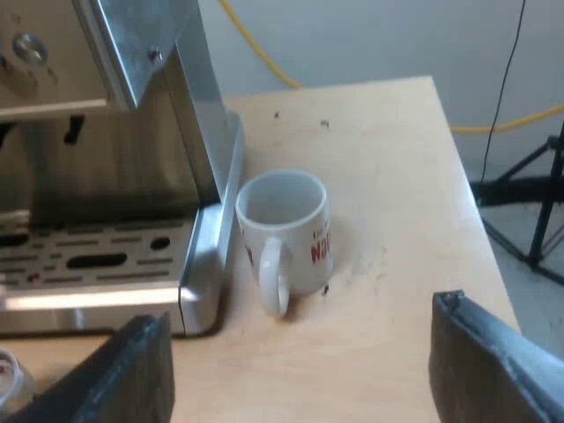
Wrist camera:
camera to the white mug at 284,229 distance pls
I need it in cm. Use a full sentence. From the viewpoint of this photo, the white mug at 284,229 is 45.1 cm away.
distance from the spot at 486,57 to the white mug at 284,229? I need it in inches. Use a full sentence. The direct distance between the spot at 486,57 and the white mug at 284,229 works out to 46.2 in.
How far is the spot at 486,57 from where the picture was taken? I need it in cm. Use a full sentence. Seen from the camera, the spot at 486,57 lies at a depth of 141.1 cm.
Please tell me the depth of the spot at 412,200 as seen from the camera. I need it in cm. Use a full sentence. The depth of the spot at 412,200 is 59.8 cm.
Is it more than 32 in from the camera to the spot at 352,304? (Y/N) N.
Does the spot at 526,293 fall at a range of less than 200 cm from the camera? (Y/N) Y.
